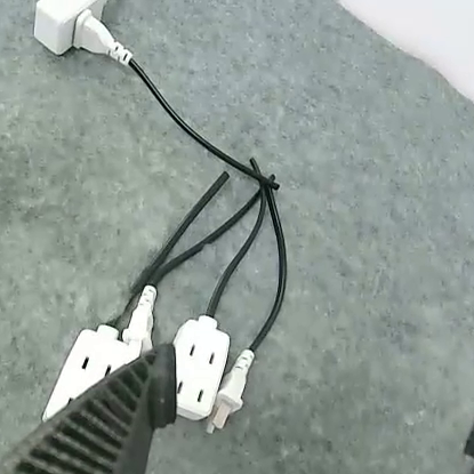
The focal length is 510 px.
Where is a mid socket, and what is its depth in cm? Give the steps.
Pixel: (199, 363)
Edges: (201, 315), (201, 419)
Span in the image = 419 − 315 = 104 px
Actual span ≈ 5.8 cm
Distance = focal length × actual span ÷ span in the image = 510 × 5.8 ÷ 104 = 28.4 cm
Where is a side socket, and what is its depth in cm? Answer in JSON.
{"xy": [89, 363], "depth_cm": 25.7}
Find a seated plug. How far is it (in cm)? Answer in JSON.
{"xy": [101, 30], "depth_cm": 32.5}
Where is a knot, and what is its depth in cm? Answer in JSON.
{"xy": [264, 182], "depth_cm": 35.0}
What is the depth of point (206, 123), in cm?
35.7
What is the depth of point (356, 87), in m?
0.42
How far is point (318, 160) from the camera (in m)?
0.38
